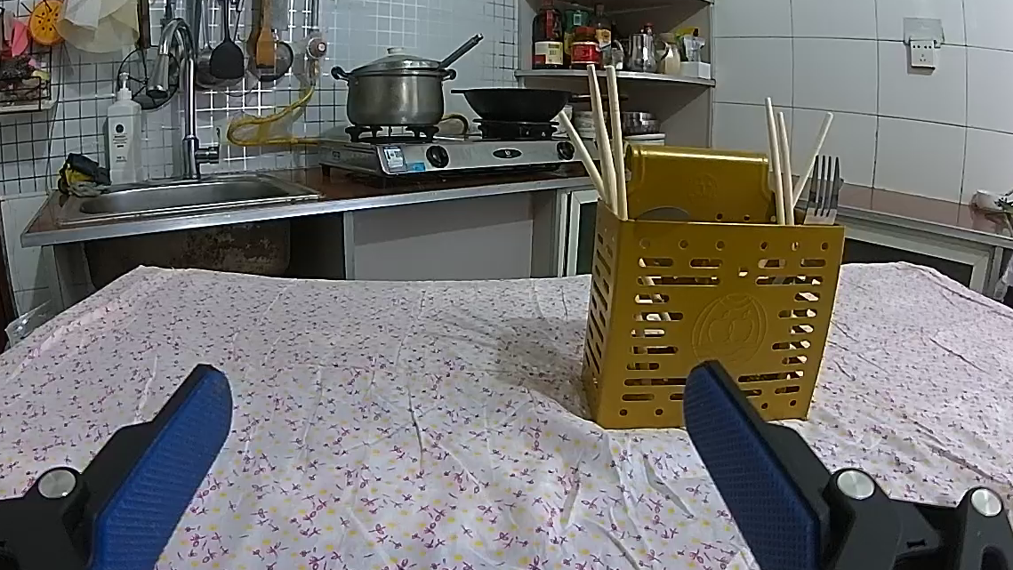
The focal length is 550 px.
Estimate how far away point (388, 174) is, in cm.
116.4
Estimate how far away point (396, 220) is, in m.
1.18
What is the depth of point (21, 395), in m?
0.28
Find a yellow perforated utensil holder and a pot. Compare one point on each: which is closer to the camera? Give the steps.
Yellow perforated utensil holder: pixel (743, 293), depth ≈ 28.7 cm
Pot: pixel (397, 88), depth ≈ 130.0 cm
Depths: 28.7 < 130.0
Closer: yellow perforated utensil holder
